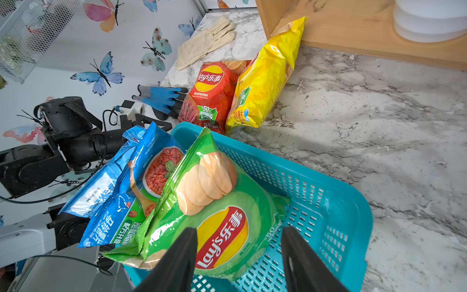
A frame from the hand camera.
Left or right of the gripper: the green bag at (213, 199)? Left.
Operator question: is the teal basket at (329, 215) to the gripper's left in this view? Answer yes or no. No.
What's the along-axis gap between the gripper tips and the teal basket in cm? A rough figure will do. Don't use digits. Twelve centimetres.
